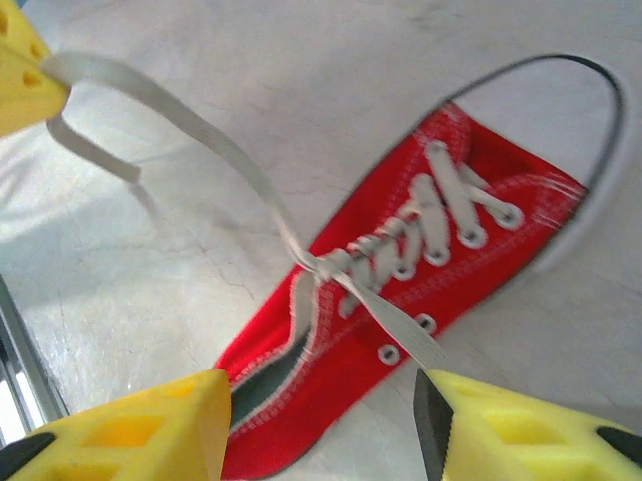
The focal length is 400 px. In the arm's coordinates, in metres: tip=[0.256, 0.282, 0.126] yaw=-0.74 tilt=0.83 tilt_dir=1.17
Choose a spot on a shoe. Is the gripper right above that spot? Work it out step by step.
Shoe: pixel (496, 184)
Spot straight below the gripper: (389, 379)
Gap right in the image ≈ 0.051 m
Gap up in the image ≈ 0.075 m
Image right, in the arm's axes = (cos(yaw), sin(yaw)) = (cos(-0.74), sin(-0.74)) = (0.738, -0.674)
Image up, in the arm's axes = (-sin(yaw), cos(yaw)) = (0.674, 0.738)
Move = gap right × image right + gap up × image up = 0.051 × (0.738, -0.674) + 0.075 × (0.674, 0.738) = (0.088, 0.021) m
New position = tip + move = (0.256, 0.282) + (0.088, 0.021) = (0.344, 0.303) m
Distance to move = √(0.088² + 0.021²) = 0.090 m
Lined up (within 0.02 m)? 0.090 ≥ 0.02, so no
